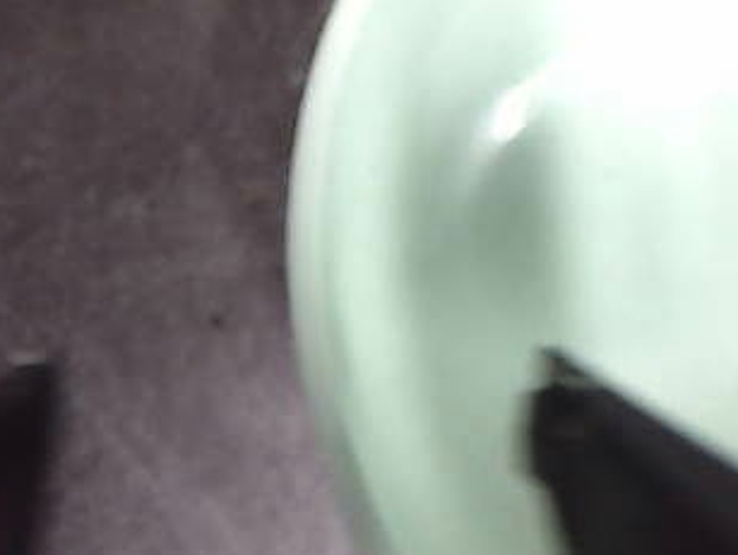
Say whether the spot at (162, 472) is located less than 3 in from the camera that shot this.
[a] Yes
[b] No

b

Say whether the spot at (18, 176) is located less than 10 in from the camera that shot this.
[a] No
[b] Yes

b

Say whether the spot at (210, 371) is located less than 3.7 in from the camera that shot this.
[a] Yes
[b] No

b

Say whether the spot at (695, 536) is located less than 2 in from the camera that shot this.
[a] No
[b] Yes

a

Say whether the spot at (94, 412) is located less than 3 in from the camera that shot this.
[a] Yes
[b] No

b

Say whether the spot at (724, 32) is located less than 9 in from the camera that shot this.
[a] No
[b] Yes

b

